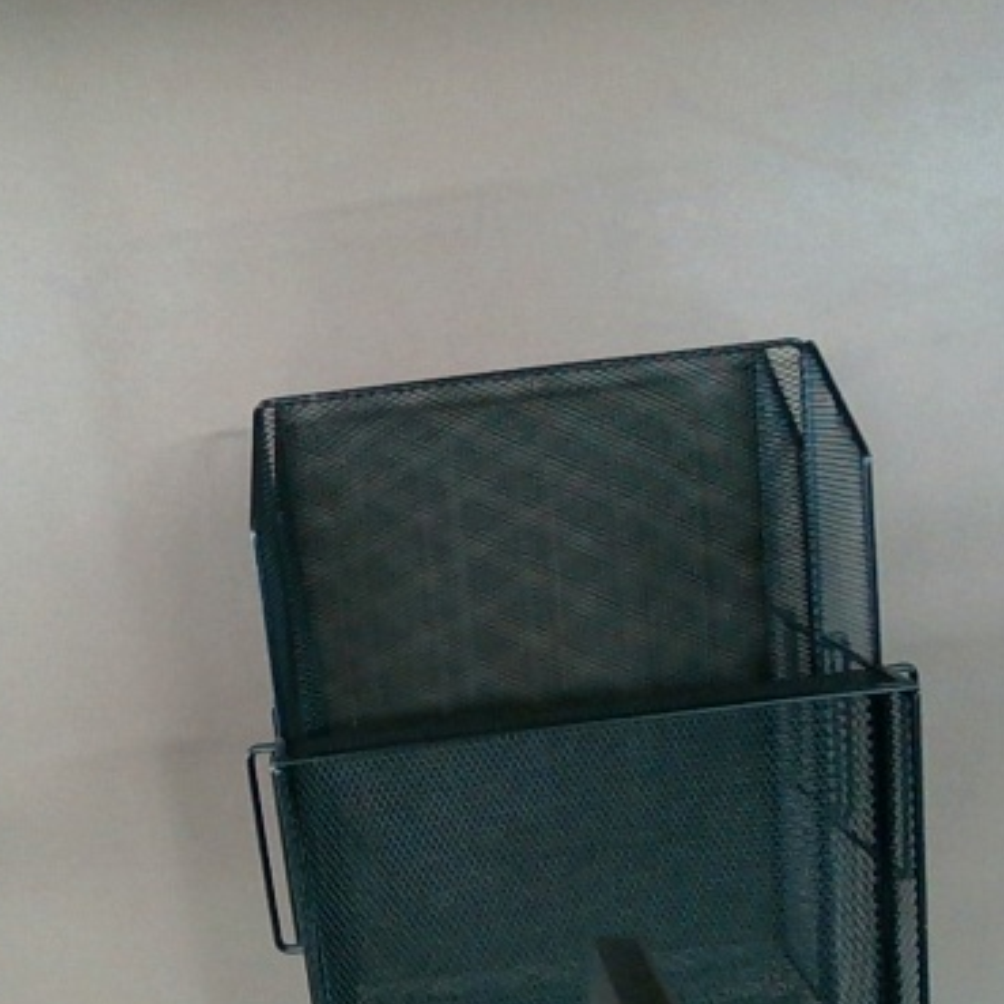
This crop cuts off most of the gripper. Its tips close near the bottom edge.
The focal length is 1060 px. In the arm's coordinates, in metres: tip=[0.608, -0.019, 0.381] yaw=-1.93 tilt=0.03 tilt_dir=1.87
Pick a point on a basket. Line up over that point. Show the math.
Basket: pixel (651, 657)
Going straight down, the gripper lands at: (345, 599)
Offset right in the image ≈ 0.158 m
Offset up in the image ≈ -0.033 m
Image right, in the arm's axes = (cos(yaw), sin(yaw)) = (cos(-1.93), sin(-1.93)) = (-0.352, -0.936)
Image up, in the arm's axes = (-sin(yaw), cos(yaw)) = (0.936, -0.352)
Move = offset right · image right + offset up · image up = 0.158 · (-0.352, -0.936) + (-0.033) · (0.936, -0.352) = (-0.087, -0.136) m
Target = tip + move = (0.608, -0.019) + (-0.087, -0.136) = (0.521, -0.155) m
Distance to move = √((-0.087)² + (-0.136)²) = 0.161 m
Lined up already (within 0.02 m)? 0.161 ≥ 0.02, so no
